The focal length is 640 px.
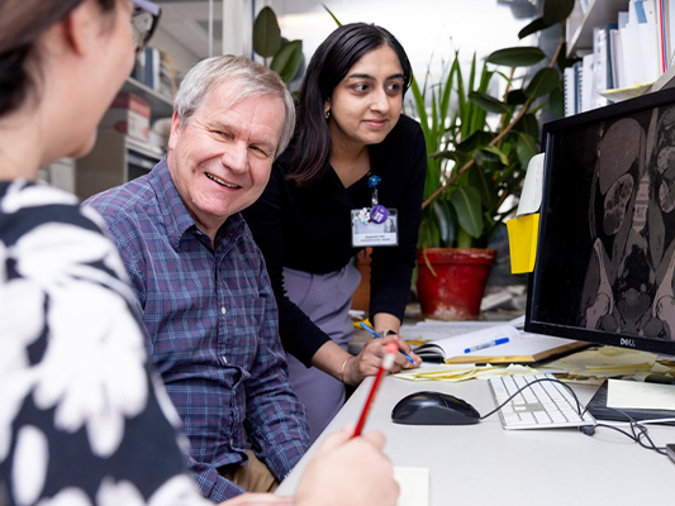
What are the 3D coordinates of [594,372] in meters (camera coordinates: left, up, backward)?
(-0.50, -0.23, -1.23)

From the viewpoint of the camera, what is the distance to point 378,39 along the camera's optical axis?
166 centimetres

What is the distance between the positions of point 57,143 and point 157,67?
2.73m

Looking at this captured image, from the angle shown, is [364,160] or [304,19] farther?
[304,19]

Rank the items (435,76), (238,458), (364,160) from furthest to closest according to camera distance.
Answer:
(435,76), (364,160), (238,458)

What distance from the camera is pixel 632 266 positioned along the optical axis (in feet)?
3.39

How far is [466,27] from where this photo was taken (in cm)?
299

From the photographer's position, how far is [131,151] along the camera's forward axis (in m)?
2.86

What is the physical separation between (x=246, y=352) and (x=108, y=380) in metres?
0.87

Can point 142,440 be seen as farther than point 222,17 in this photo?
No

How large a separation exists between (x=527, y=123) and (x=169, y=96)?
1.72 metres

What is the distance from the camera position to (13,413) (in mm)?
356

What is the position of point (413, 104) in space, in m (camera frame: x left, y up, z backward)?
(-0.35, 0.68, -2.90)

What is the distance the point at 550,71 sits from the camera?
2482mm

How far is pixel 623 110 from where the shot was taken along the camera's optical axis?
106cm

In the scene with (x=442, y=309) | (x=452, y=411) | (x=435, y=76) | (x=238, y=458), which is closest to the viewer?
(x=452, y=411)

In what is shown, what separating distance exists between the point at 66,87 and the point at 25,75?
0.04 metres

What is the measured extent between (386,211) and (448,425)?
932 mm

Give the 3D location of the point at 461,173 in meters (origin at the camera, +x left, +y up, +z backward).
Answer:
(-0.49, 0.31, -2.53)

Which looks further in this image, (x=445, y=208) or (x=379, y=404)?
(x=445, y=208)

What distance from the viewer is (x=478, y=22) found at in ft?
9.77

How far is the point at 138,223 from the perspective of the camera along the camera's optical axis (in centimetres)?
108

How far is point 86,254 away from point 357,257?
2.00 m
